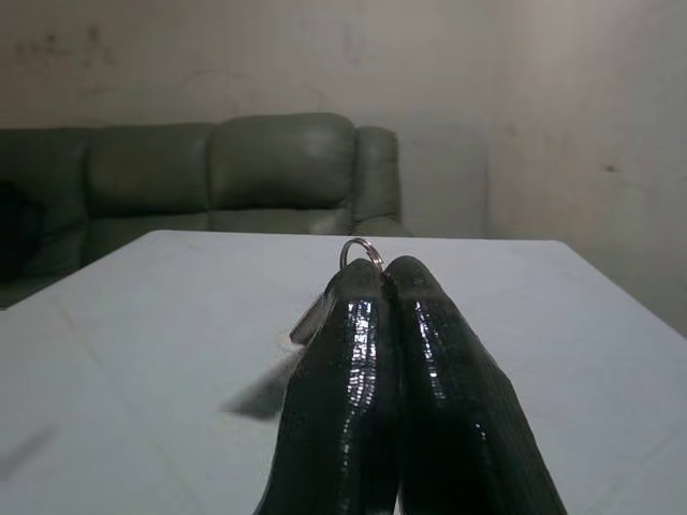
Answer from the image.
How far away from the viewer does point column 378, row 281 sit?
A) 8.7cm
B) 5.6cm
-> A)
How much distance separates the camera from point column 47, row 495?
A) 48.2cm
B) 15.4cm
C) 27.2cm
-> C)
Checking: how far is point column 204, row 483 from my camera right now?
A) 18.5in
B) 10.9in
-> B)
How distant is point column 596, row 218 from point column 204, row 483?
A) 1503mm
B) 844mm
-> B)
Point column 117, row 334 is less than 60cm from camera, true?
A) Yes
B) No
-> A)
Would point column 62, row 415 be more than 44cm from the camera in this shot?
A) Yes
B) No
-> B)
